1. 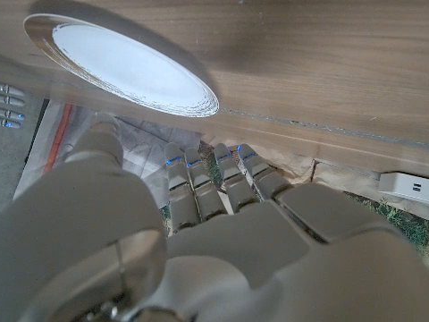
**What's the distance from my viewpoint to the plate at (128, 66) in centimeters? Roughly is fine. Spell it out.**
twenty-nine centimetres

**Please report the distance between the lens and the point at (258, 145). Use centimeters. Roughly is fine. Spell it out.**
sixty centimetres

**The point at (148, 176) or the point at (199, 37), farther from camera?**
the point at (148, 176)

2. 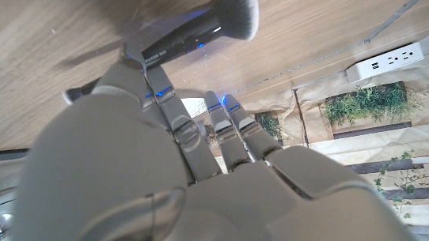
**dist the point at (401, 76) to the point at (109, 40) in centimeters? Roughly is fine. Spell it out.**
seventy-six centimetres

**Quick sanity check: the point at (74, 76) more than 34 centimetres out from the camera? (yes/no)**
no

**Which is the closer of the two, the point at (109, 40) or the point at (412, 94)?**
the point at (109, 40)

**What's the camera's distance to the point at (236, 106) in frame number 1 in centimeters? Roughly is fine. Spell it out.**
thirty-three centimetres

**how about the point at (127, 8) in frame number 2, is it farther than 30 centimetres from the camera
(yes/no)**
no

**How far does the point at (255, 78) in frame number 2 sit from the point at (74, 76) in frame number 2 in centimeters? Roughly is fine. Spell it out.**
twenty-eight centimetres

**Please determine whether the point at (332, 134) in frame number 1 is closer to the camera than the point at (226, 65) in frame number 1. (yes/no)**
no

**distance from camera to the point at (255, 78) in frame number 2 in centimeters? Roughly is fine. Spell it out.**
thirty-five centimetres

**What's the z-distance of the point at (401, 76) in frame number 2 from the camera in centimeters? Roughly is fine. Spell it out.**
fifty-five centimetres

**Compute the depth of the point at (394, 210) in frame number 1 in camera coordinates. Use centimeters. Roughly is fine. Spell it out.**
fifty-one centimetres

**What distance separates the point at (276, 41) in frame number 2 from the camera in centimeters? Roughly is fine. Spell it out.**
twenty-two centimetres

